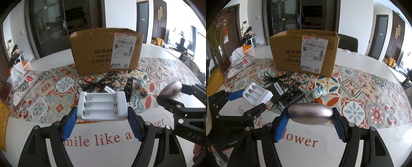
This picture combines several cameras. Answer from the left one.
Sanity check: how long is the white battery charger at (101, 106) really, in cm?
close to 7.6 centimeters
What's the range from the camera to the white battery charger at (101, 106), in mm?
I'd estimate 122 millimeters.
